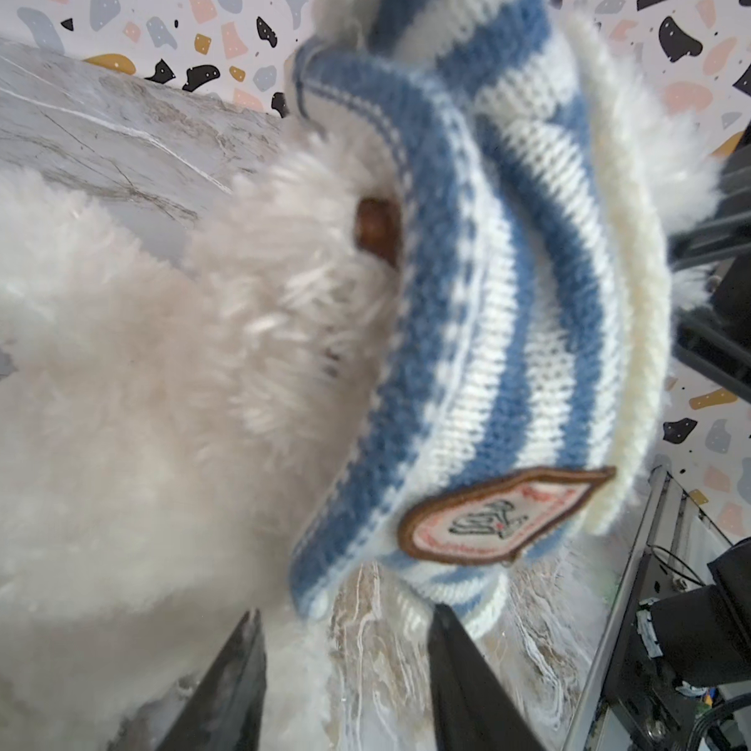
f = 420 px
distance camera the teddy bear
(in m) Answer in JSON.
=> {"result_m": 0.069}
Find the gripper displacement, left-right and up-down in the camera view, that aligns it with the teddy bear. (in m) Answer in JSON. Use signs: + is right and up.
=> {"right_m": 0.026, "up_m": 0.066}
Gripper pointing at the brown-rimmed badge with under 0.03 metres of offset from its axis? Answer in JSON.
=> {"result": false}
